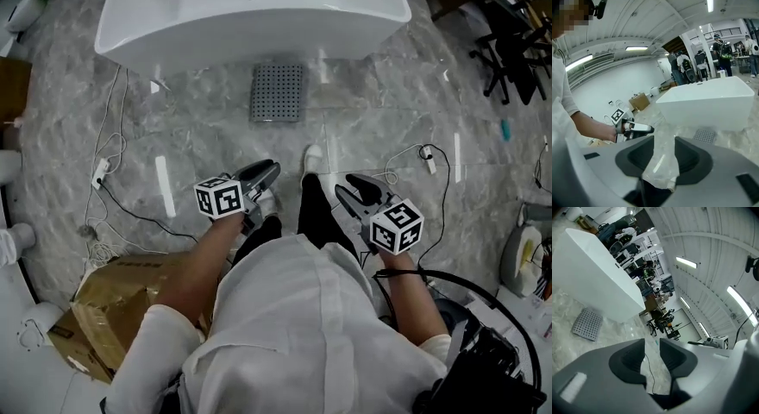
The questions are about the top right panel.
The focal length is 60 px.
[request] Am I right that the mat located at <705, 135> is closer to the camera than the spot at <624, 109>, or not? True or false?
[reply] True.
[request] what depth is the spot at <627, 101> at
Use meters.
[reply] 3.331 m.
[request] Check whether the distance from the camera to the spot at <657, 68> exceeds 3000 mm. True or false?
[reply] True.
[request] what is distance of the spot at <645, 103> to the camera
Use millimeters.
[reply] 3151 mm.
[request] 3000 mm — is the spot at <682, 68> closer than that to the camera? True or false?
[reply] True.
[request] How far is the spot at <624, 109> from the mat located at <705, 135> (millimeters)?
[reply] 2968 mm.
